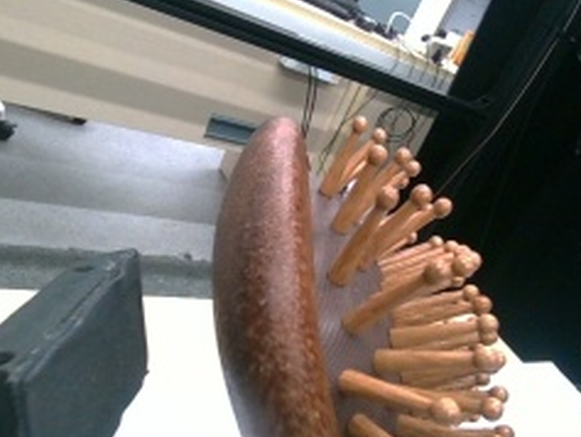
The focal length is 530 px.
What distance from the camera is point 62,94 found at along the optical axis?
4.056 feet

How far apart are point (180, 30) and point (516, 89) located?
0.792 m

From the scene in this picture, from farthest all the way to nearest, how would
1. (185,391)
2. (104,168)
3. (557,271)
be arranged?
1. (104,168)
2. (557,271)
3. (185,391)

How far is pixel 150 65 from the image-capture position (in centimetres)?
126.4

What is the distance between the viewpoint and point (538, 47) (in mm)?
1220

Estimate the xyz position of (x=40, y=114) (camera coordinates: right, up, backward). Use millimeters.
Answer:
(-868, 360, -1898)

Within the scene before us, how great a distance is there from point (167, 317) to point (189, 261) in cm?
117.4

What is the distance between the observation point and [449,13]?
4515mm

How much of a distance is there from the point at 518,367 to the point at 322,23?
107.0 cm

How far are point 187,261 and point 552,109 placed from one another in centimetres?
103.6

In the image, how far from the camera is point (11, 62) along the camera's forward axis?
1160 mm

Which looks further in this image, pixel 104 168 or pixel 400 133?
pixel 104 168

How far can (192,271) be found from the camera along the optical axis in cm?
148.1

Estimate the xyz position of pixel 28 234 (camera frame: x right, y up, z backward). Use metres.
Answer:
(-0.645, -0.041, -1.333)

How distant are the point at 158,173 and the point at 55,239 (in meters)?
0.576

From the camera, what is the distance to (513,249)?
142.3 cm

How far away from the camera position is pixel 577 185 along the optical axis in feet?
4.275

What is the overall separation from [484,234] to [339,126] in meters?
0.511

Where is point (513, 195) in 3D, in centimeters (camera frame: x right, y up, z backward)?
(59.8, 6.1, -140.3)

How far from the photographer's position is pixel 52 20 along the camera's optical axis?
1137 millimetres

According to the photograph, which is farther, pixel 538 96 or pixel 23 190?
pixel 23 190

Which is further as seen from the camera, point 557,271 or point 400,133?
point 400,133

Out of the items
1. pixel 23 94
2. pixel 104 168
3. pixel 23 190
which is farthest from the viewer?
pixel 104 168
